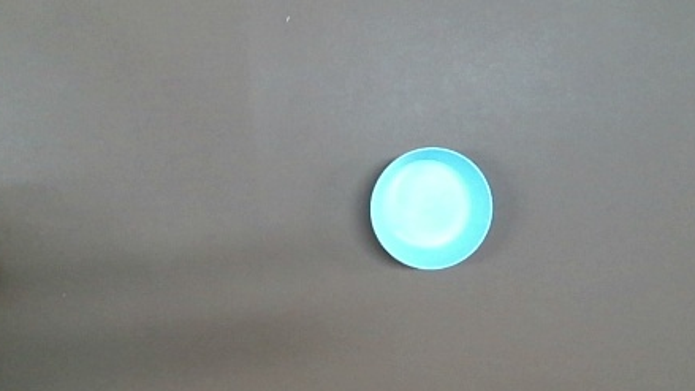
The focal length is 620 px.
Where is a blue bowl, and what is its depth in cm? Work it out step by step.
Position in the image: (431, 208)
Opposite edges: (369, 208), (493, 208)
Span in pixels = 493 − 369 = 124 px
Real span ≈ 12.4 cm
Distance from the camera = focal length × real span ÷ span in pixels = 620 × 12.4 ÷ 124 = 62.0 cm
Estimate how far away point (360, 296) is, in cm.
64.9
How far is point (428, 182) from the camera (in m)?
0.636
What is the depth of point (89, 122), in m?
0.623
